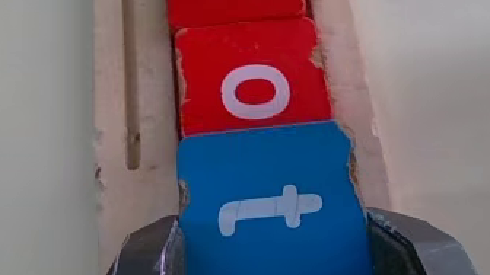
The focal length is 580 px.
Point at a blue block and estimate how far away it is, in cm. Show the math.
Position in the image: (273, 220)
Opposite edges: (183, 227), (361, 210)
Apparent size = √((361 − 183)² + (227 − 210)²) = 179 px
Actual size ≈ 2.9 cm
Distance = focal length × actual size / apparent size = 580 × 2.9 / 179 = 9.4 cm
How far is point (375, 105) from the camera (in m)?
0.124
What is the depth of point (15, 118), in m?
0.131
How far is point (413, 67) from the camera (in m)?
0.127
